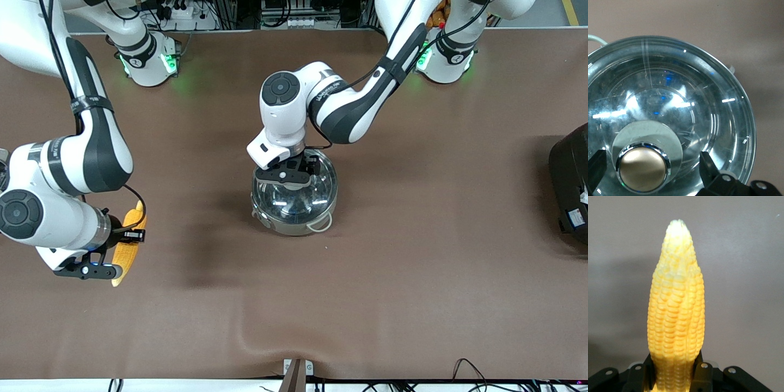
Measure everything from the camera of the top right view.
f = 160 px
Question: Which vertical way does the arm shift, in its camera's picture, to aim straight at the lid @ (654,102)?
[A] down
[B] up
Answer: [B]

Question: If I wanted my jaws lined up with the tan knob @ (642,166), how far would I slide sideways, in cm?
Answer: 0.6 centimetres left

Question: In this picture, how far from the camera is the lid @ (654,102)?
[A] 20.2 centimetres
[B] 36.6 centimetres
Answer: [A]

